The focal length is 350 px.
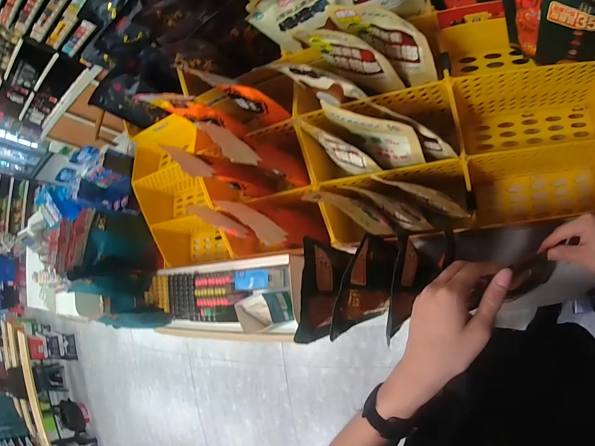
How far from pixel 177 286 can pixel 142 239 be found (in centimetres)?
15.5

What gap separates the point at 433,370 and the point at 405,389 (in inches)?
1.36

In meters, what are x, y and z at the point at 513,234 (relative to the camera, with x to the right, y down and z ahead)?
(0.383, 0.022, 0.532)

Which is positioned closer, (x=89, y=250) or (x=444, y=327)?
(x=444, y=327)

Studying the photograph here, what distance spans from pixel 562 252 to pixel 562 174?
0.27 meters

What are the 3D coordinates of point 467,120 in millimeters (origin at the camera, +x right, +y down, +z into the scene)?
(285, -180, 524)

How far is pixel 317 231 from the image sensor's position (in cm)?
63.2

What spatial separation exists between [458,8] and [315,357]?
162.2 centimetres

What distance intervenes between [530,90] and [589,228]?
0.845 ft

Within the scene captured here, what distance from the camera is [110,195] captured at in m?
0.85

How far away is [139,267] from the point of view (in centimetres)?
88.2

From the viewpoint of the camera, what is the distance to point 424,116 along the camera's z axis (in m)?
0.55

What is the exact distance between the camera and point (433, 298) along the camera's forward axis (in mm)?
288

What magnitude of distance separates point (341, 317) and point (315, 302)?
5.2cm

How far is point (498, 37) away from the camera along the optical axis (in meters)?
0.49

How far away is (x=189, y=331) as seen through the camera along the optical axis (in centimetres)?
88.3

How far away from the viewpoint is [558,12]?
279 millimetres

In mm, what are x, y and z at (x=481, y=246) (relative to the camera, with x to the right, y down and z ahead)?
(329, 43, 561)

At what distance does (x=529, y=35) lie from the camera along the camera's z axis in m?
0.36
